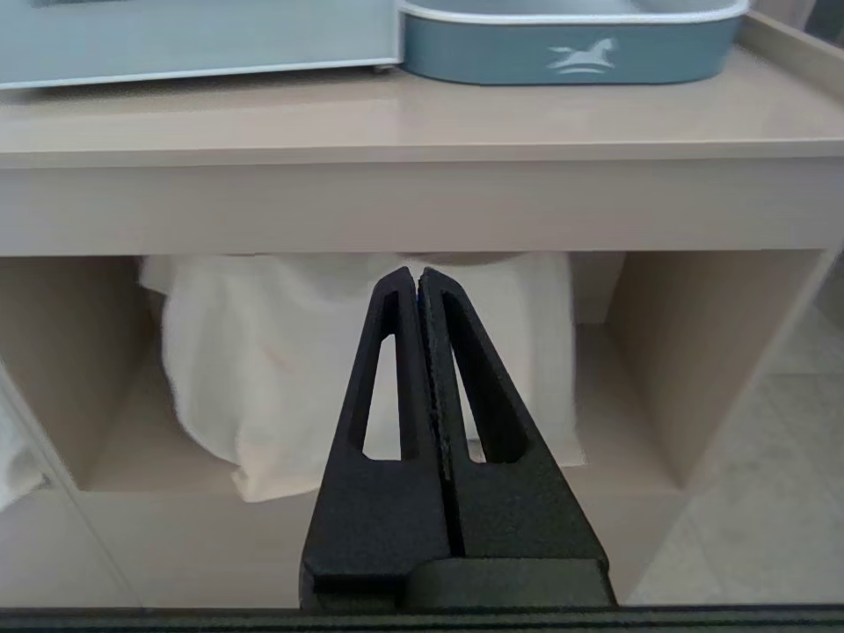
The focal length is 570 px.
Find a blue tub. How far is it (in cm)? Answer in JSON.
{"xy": [513, 42], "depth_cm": 51.1}
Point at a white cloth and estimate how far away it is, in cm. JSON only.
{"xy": [264, 310], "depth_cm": 68.2}
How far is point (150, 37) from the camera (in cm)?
50.4
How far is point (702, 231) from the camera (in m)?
0.491
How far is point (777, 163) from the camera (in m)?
0.446
